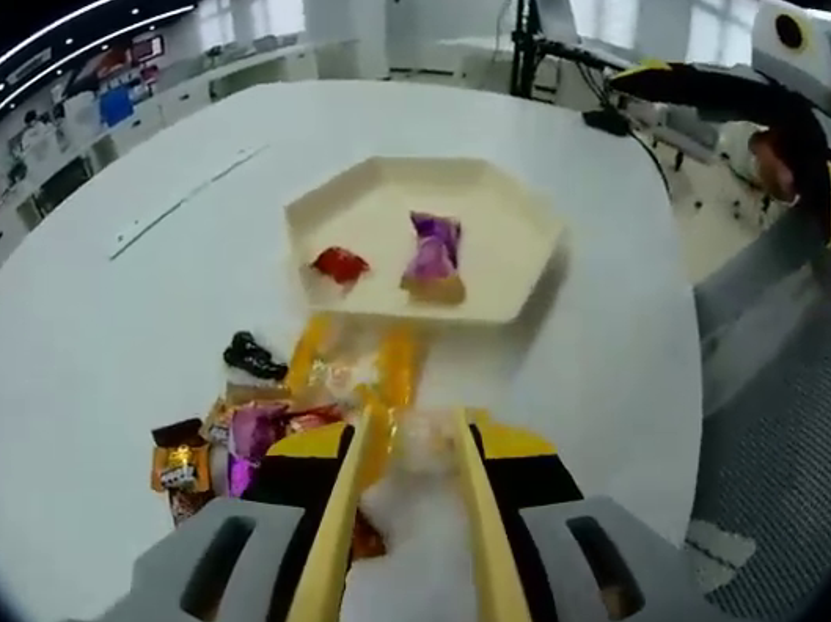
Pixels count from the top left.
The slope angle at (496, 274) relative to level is 1 degree.
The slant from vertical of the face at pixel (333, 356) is 84 degrees.
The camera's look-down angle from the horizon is 51 degrees.
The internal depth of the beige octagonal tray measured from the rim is 28 millimeters.
